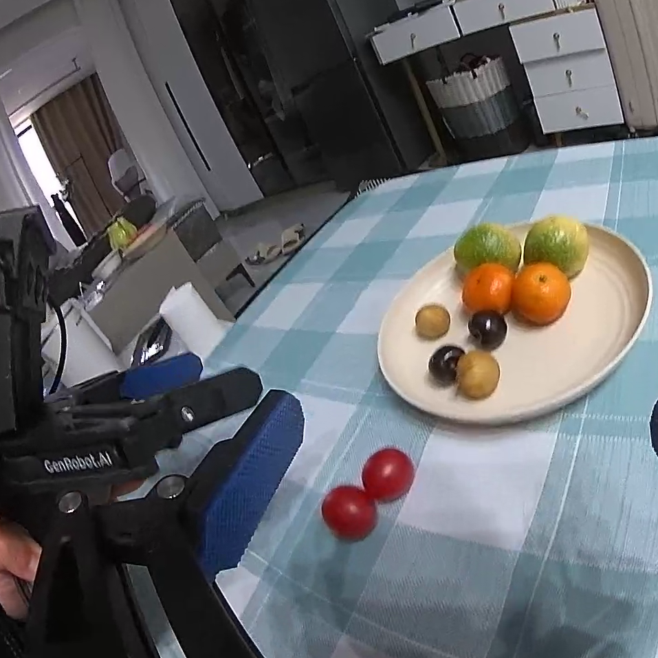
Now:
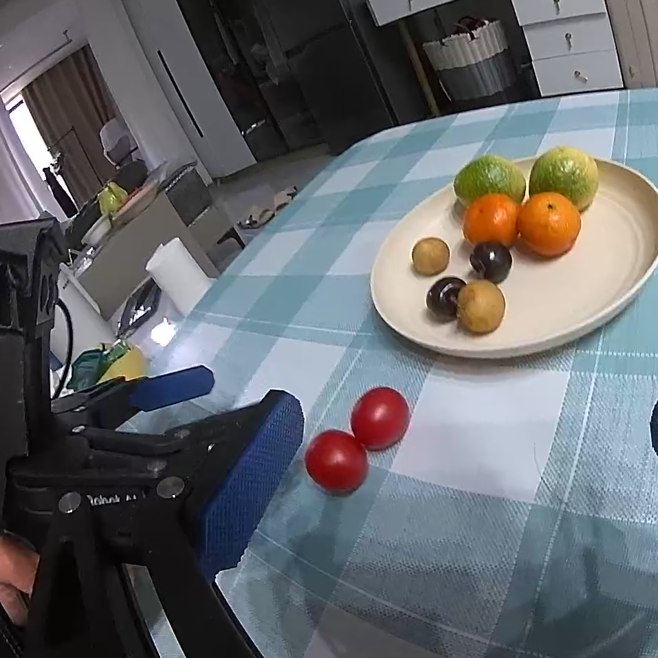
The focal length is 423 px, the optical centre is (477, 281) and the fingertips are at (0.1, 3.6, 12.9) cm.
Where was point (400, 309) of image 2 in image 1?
[404, 372]
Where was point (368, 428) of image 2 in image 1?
[377, 483]
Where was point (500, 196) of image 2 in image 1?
[496, 266]
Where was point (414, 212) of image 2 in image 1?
[417, 276]
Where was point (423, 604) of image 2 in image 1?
[427, 635]
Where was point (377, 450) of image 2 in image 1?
[385, 502]
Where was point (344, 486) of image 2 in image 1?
[356, 533]
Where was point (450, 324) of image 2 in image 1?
[451, 389]
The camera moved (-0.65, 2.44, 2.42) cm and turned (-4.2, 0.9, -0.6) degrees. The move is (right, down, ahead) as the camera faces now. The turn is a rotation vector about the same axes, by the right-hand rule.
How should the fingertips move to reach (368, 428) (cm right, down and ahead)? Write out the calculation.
Same point in image 1: (377, 483)
Lens distortion: too large to triangulate
Estimated depth: about 19.0 cm
Right of the camera: about -5.2 cm
Down from the camera: about 7.1 cm
Offset = (right, down, depth) - fingertips = (-5.2, 7.1, 19.0) - (0.1, 3.6, 12.9) = (-5.3, 3.5, 6.1) cm
Between the fingers? no
